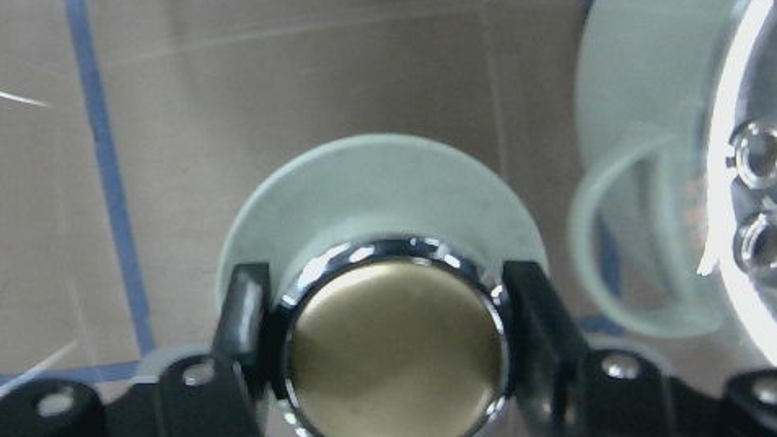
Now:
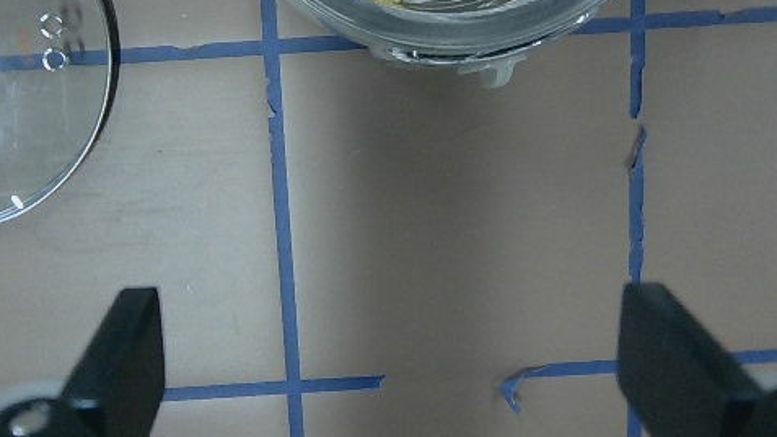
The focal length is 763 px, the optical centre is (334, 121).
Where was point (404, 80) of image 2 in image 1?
hidden
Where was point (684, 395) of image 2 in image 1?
on the gripper
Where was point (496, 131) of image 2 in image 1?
out of view
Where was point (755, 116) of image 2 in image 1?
out of view
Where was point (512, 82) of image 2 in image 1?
out of view
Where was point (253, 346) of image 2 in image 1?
out of view
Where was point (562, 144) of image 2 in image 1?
out of view
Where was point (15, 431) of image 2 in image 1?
on the gripper
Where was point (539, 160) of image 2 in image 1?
out of view
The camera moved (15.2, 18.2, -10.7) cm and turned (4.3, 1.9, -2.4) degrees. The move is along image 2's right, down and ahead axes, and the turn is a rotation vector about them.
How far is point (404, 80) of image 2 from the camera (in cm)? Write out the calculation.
Match in image 1: hidden, so can't triangulate
Depth ≈ 49.1 cm
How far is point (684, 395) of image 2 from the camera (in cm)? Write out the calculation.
Match in image 1: it moves with the camera, so can't triangulate
Depth ≈ 11.8 cm
